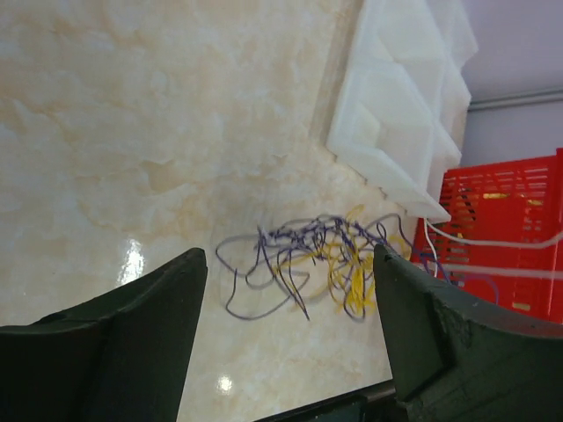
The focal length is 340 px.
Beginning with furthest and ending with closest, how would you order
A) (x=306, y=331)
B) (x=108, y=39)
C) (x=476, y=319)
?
(x=306, y=331)
(x=108, y=39)
(x=476, y=319)

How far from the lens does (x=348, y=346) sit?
54.3 cm

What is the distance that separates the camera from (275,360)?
16.56 inches

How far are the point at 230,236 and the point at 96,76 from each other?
183mm

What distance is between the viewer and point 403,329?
107 millimetres

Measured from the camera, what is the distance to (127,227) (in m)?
0.28

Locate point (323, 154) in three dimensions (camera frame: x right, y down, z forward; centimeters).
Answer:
(5.0, -7.7, 46.3)

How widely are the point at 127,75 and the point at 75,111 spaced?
0.05m

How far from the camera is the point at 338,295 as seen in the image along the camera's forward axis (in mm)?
510

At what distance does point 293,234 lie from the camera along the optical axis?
429mm

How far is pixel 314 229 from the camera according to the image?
459 millimetres

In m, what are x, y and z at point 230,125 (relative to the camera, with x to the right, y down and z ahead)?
(-0.056, -0.087, 0.348)

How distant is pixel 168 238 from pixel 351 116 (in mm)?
269

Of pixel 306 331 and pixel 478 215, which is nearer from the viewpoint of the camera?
pixel 306 331

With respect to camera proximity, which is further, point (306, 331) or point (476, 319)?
point (306, 331)

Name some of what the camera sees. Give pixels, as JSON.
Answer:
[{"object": "thin white wire", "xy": [493, 242]}]

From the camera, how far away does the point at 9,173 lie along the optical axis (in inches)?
8.69

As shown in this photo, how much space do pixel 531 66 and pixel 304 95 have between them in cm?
66.1
